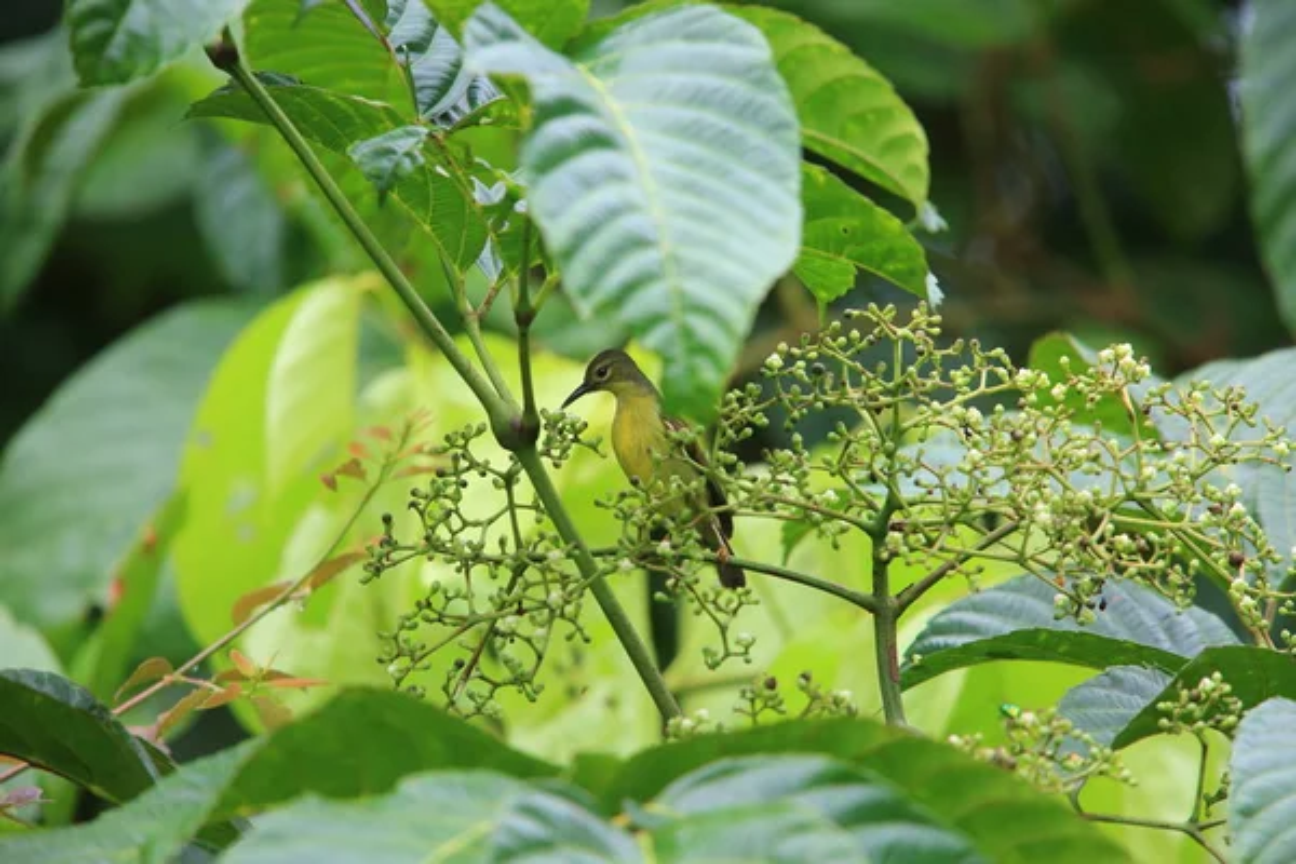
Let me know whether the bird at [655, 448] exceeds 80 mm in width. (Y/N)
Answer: N
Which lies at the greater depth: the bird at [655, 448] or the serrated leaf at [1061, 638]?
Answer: the bird
